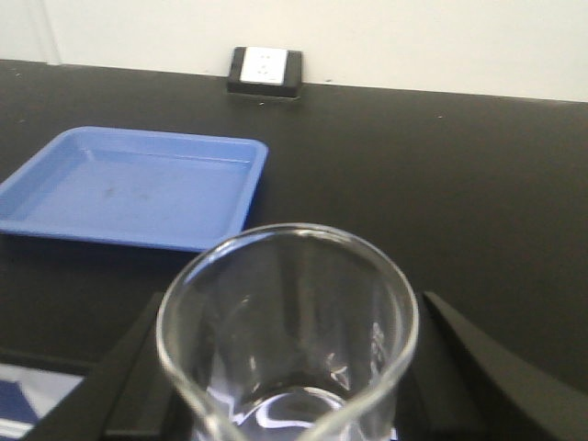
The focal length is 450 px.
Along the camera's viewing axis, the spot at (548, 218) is 614 millimeters out.
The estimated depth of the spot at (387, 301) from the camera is 110 millimeters.
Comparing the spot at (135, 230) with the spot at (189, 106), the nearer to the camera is the spot at (135, 230).
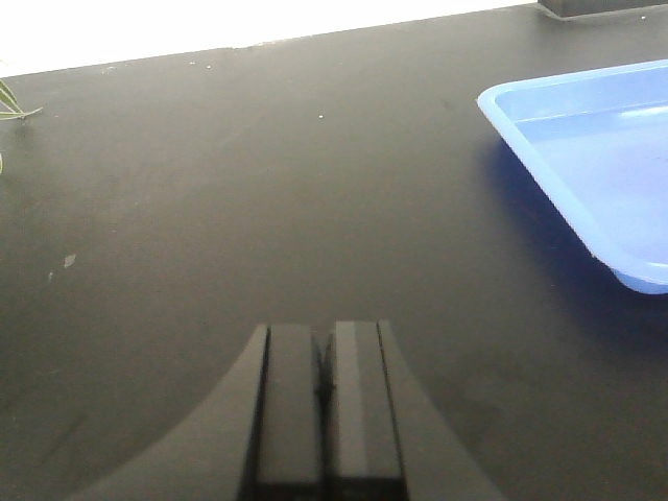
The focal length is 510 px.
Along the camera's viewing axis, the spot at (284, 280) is 330 millimeters out.
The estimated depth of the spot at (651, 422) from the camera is 222 millimeters.
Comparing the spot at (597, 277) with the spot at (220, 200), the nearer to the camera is the spot at (597, 277).
